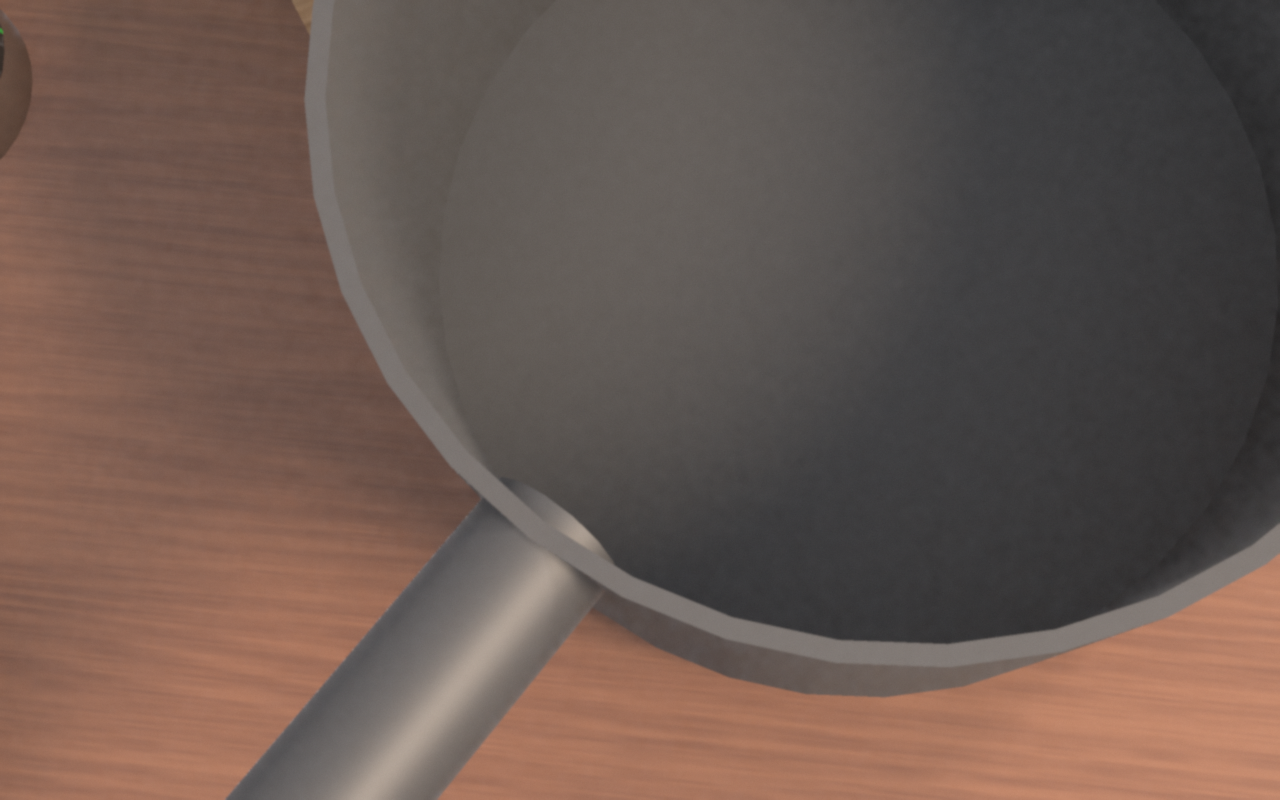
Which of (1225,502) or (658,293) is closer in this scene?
(1225,502)

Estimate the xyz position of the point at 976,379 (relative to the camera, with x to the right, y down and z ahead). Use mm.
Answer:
(63, -4, 340)

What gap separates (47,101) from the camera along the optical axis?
0.366 meters

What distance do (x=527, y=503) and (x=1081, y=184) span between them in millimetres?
152

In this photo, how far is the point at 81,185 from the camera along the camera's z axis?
362mm

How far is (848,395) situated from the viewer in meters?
0.341

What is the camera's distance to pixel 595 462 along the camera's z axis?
0.340 meters

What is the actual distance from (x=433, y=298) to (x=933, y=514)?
0.101 metres

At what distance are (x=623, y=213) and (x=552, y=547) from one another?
12.0 centimetres

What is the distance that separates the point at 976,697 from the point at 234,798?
0.489ft

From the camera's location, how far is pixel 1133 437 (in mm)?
337

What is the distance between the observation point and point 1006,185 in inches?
13.74

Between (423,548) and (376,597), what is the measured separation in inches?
0.49

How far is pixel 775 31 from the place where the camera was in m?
0.358

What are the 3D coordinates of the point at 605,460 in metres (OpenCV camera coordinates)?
(-0.006, 0.011, 0.340)

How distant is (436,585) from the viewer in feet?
0.800

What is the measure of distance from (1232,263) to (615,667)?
0.138 metres

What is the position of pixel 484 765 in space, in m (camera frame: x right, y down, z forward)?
(-0.028, 0.067, 0.332)

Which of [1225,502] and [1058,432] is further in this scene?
[1058,432]

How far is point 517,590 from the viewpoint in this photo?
0.798 feet
